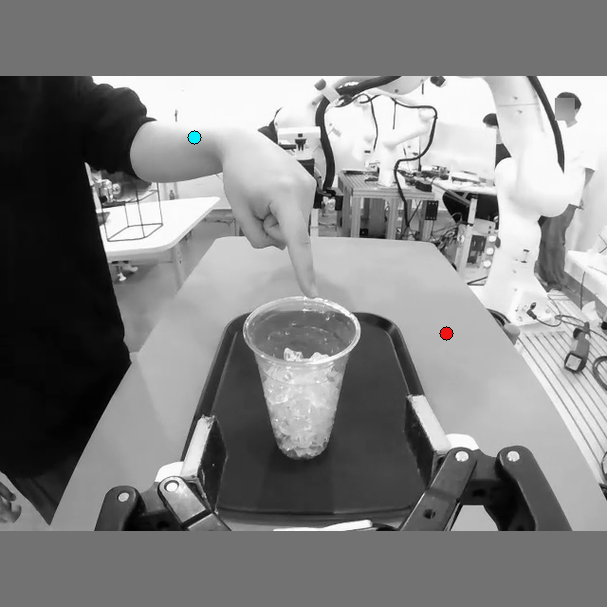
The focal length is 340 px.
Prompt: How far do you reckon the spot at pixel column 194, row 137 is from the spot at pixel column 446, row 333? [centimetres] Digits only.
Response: 46.2

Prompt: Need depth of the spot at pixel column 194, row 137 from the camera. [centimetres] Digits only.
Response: 31.7

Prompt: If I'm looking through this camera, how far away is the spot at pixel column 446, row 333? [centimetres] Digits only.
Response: 53.0

